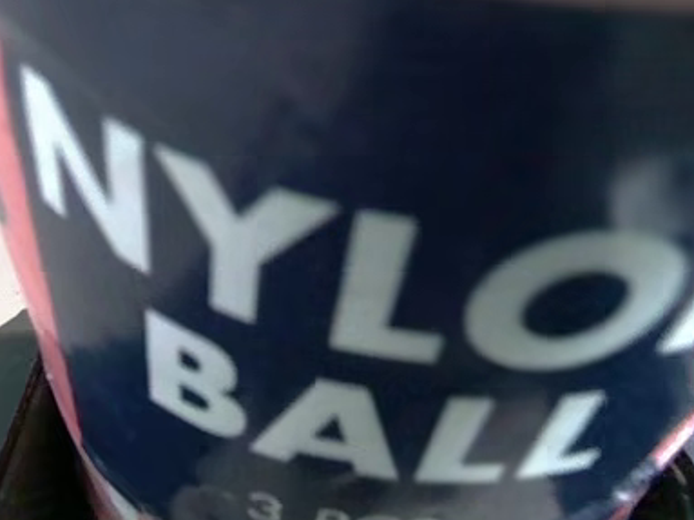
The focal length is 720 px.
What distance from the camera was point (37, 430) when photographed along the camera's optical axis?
0.064 meters

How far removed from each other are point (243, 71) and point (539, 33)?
1.5 cm

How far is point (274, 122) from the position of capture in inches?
1.46

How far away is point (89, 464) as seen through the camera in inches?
2.46

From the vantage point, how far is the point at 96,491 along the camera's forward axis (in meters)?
0.065

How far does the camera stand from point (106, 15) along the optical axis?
0.037 meters

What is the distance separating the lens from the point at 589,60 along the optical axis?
1.43 inches

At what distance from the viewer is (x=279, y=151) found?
0.038 meters

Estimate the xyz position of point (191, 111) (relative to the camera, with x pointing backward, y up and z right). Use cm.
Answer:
(-3.8, 0.8, -0.8)

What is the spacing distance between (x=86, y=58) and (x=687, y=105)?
3.2 cm

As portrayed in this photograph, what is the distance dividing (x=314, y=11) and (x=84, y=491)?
0.058 m

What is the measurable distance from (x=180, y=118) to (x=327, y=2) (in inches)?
0.41

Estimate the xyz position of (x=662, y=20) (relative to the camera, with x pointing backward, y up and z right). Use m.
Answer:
(-0.036, 0.012, 0.015)

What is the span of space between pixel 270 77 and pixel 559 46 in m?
0.014

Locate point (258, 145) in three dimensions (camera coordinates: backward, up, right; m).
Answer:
(-0.038, 0.006, -0.005)

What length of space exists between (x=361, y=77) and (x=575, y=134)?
0.012 metres

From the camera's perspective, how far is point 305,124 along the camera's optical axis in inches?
1.45

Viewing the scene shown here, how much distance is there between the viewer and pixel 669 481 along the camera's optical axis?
67 mm
